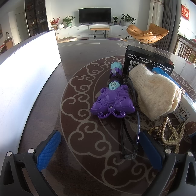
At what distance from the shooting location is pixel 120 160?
0.297 ft

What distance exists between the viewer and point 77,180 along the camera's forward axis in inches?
2.95

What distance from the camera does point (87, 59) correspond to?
0.804 feet

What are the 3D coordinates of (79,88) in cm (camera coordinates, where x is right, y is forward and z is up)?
(-3.5, 17.0, 1.8)

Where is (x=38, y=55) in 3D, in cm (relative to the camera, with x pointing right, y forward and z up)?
(-11.7, 14.2, 8.8)

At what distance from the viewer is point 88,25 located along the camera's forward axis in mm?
1985

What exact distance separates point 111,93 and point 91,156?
0.282 feet

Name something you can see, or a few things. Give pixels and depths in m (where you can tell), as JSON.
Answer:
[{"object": "cream knitted pouch", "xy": [154, 92], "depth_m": 0.108}, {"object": "tall white panel", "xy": [19, 78]}, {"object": "pearl hair clip", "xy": [171, 134]}, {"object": "purple toy wand", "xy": [112, 102], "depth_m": 0.118}, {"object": "black box", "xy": [148, 60], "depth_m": 0.148}]

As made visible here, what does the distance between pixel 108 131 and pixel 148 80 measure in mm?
94

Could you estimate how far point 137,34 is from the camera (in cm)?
137.6

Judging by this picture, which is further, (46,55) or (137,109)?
(46,55)

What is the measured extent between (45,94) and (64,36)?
2.911 metres

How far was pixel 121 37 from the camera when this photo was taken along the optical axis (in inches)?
85.95

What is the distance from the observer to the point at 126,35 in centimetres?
211.6

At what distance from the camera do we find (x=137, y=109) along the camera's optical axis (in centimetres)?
12.4

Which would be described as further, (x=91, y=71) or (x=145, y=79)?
(x=91, y=71)

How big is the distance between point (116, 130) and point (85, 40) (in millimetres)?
434

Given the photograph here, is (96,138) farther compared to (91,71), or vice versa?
(91,71)
